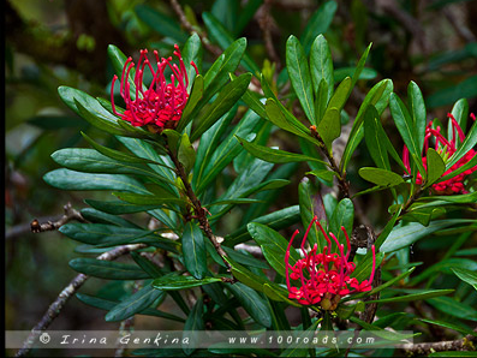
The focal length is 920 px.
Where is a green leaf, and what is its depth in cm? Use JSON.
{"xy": [100, 163], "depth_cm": 63.4}
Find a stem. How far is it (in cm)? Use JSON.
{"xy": [197, 206], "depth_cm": 66.8}
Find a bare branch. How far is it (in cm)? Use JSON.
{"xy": [69, 294], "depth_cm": 75.4}
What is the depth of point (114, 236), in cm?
69.2
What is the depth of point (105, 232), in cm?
69.3
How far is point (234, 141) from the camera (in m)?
0.692
